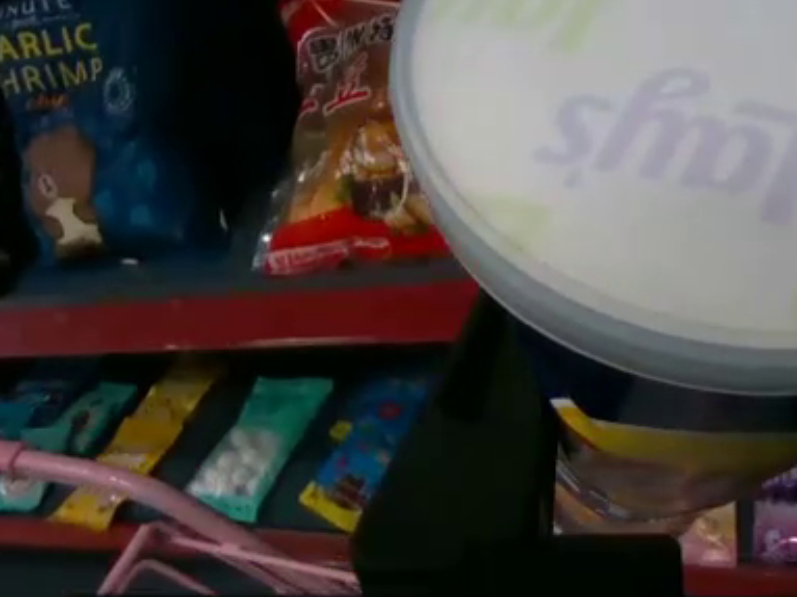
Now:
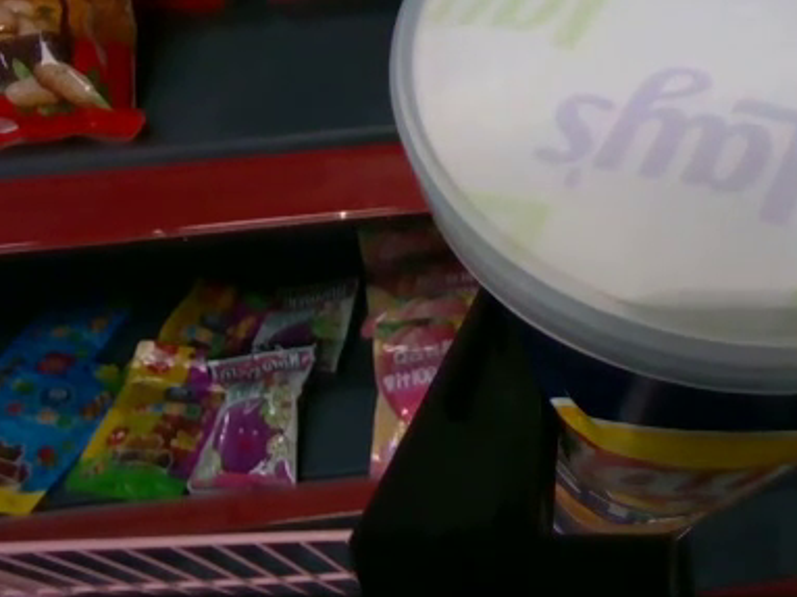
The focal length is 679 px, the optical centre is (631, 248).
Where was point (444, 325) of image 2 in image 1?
hidden
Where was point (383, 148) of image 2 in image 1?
hidden
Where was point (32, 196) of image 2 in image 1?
[394, 299]
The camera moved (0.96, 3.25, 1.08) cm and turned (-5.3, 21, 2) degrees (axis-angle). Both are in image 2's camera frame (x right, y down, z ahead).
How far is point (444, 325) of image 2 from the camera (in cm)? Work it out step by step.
Match in image 1: hidden, so can't triangulate
Depth ~ 72.8 cm
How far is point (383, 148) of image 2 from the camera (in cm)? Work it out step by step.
Match in image 1: hidden, so can't triangulate
Depth ~ 35.9 cm
